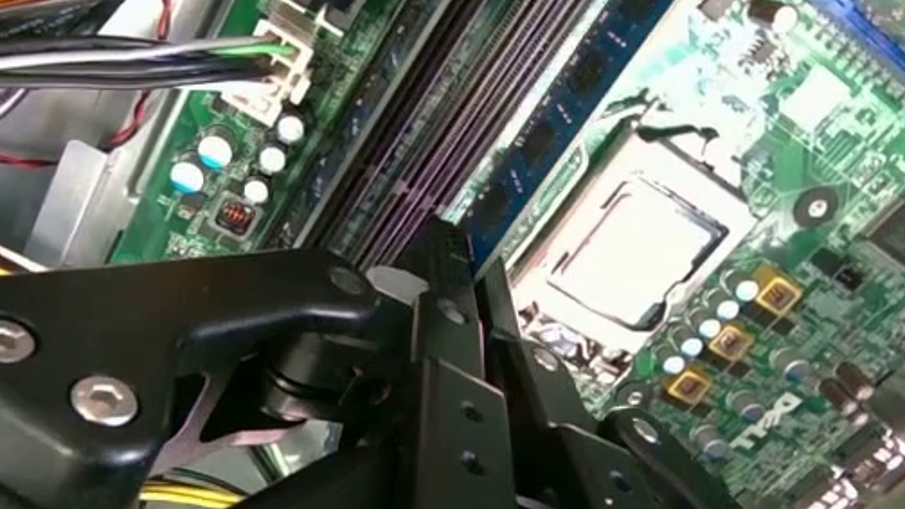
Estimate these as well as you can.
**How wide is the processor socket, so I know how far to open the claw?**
About 5.4 centimeters, judging by the image.

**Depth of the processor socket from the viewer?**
Close to 18.6 centimeters.

